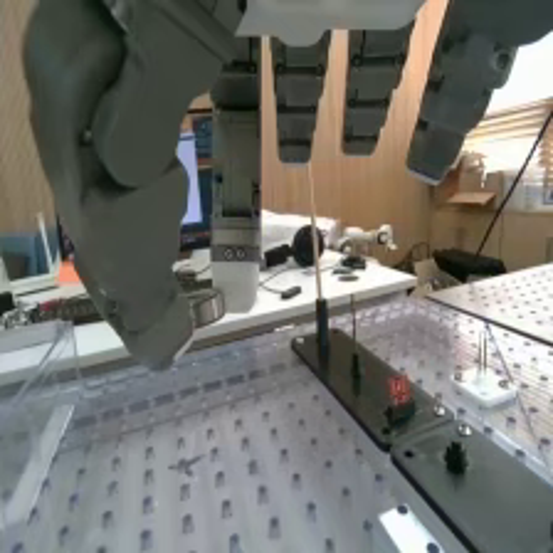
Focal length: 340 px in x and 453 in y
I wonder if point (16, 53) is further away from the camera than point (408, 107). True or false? false
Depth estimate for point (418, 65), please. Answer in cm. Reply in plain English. The z-distance from the camera to point (418, 65) is 307 centimetres.
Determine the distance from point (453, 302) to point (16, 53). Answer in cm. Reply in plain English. The 3D distance between point (453, 302) and point (16, 53) comes to 279 centimetres.
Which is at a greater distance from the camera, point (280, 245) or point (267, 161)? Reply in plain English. Between point (280, 245) and point (267, 161), the object deeper in the scene is point (267, 161).
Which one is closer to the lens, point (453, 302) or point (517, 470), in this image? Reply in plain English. Between point (453, 302) and point (517, 470), the lens is nearest to point (517, 470).
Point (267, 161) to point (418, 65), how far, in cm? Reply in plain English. The distance separating point (267, 161) and point (418, 65) is roughly 164 centimetres.
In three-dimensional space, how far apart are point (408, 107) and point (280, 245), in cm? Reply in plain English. Measured point to point, point (408, 107) and point (280, 245) are 246 centimetres apart.
